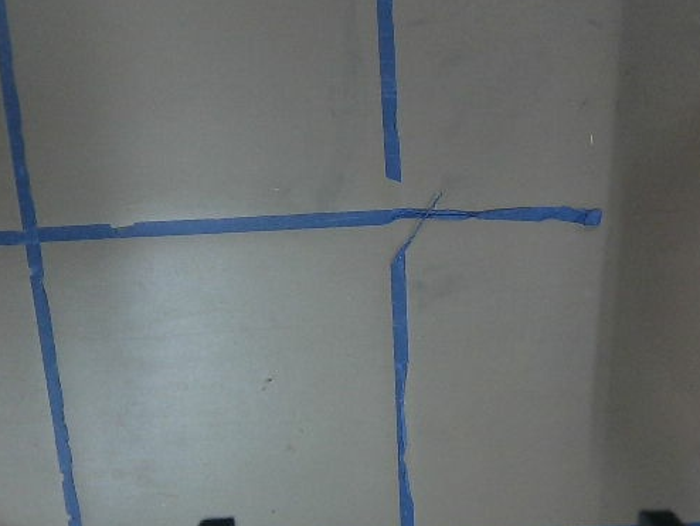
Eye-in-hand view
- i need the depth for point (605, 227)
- That's 0.43 m.
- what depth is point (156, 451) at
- Estimated at 0.48 m.
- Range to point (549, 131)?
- Somewhere near 0.42 m.
